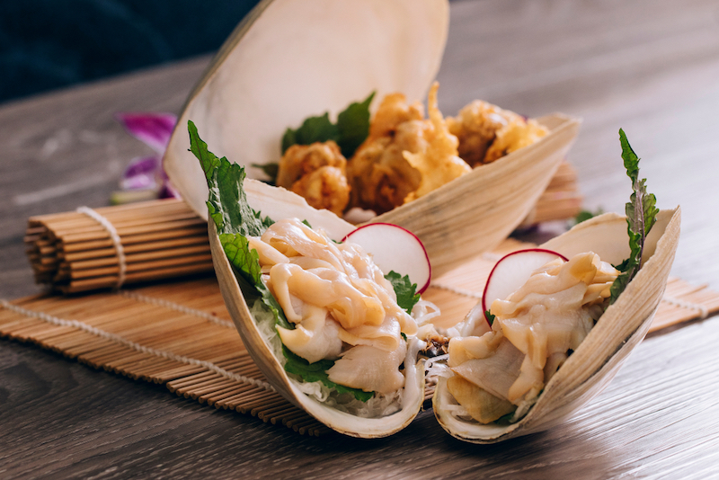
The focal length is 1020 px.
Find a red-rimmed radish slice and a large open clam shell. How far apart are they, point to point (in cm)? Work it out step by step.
Red-rimmed radish slice: at (514, 273), depth ≈ 41.7 cm
Large open clam shell: at (264, 351), depth ≈ 36.2 cm
Gap across the image ≈ 10.0 cm
Depth gap = 41.7 − 36.2 = 5.5 cm
Straight-line distance = √(gap across the image² + depth gap²) = √(10.0² + 5.5²) = 11.4 cm
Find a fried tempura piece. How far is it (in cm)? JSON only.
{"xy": [403, 155], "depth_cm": 50.6}
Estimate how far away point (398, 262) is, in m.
0.45
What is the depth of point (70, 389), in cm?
43.3
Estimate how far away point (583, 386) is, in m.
0.36
